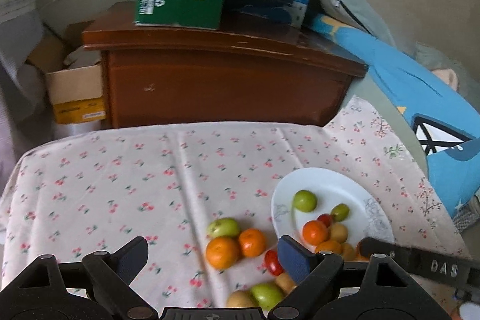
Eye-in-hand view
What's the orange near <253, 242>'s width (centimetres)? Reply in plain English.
The width across the orange near <253, 242> works out to 3.0 centimetres.

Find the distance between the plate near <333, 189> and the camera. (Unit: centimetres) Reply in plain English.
The plate near <333, 189> sits 36.0 centimetres from the camera.

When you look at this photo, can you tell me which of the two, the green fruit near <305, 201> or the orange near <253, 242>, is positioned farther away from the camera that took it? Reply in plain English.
Between the green fruit near <305, 201> and the orange near <253, 242>, the more distant from the lens is the green fruit.

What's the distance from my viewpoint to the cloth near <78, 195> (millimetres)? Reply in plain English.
The camera is separated from the cloth near <78, 195> by 285 millimetres.

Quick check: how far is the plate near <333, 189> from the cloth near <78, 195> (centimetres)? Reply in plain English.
Straight-line distance, the plate near <333, 189> to the cloth near <78, 195>: 36.7 centimetres.

